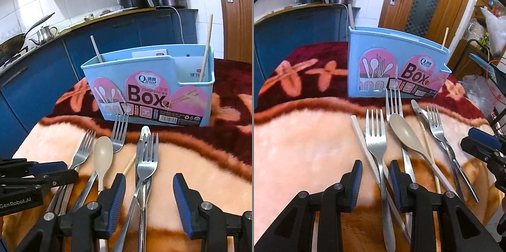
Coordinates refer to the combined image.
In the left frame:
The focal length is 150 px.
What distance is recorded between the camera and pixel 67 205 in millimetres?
164

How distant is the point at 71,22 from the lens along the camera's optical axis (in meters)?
0.98

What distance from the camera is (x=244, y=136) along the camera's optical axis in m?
0.16

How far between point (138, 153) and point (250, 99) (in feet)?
0.75

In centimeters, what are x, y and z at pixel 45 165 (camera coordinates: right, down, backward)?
(-11.5, 5.1, -18.5)

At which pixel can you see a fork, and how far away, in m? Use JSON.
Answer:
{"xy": [146, 162], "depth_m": 0.168}

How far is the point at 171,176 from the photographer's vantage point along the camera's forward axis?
0.15 metres

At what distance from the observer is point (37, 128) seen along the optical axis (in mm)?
343

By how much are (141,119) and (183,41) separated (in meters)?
1.24

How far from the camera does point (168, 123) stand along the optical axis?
217mm

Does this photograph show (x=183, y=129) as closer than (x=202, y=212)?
No

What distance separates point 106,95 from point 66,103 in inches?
7.83

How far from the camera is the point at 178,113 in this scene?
0.20 metres

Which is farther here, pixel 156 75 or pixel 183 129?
pixel 183 129

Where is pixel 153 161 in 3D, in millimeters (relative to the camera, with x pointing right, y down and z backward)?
(31, 40, -167)

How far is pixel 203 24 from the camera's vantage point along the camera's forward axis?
108.2 cm

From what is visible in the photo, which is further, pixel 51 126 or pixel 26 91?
pixel 26 91
